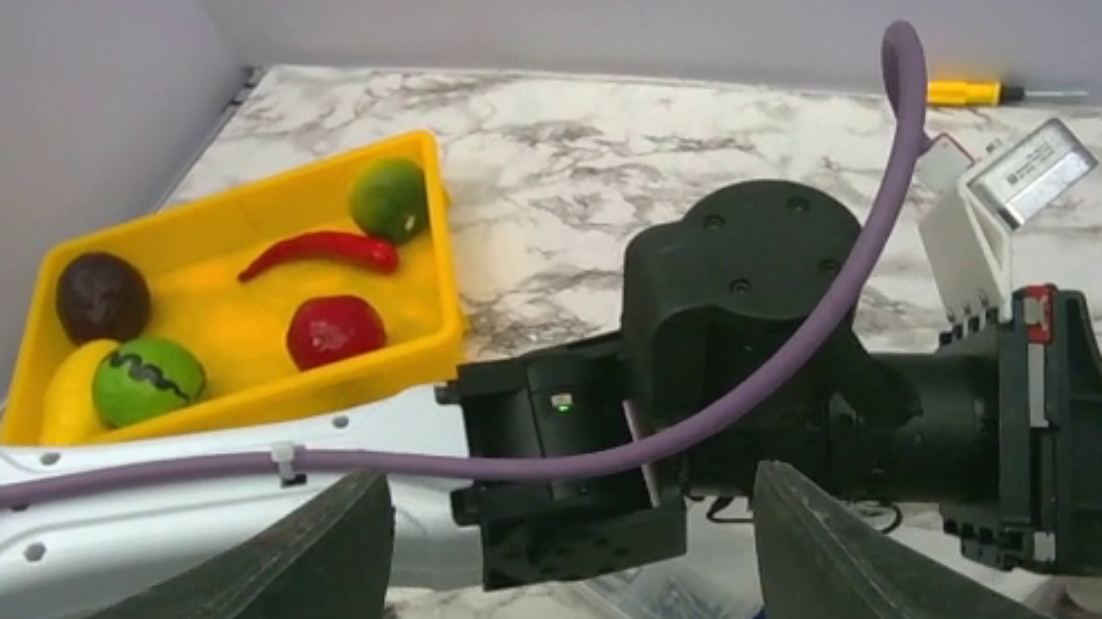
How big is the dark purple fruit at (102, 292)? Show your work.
True size ≈ 7.5 cm
Endpoints: (102, 253), (102, 338)
Size in pixels = 338 - 253 = 85 px
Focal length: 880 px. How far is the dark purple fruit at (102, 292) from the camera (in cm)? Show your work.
Depth = focal length × true size / size in pixels = 880 × 7.5 / 85 = 77.6 cm
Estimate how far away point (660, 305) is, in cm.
24.8
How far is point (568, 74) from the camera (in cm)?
87.2
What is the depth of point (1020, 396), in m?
0.298
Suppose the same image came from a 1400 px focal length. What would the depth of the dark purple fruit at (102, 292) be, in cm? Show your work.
Depth = focal length × true size / size in pixels = 1400 × 7.5 / 85 = 123.5 cm
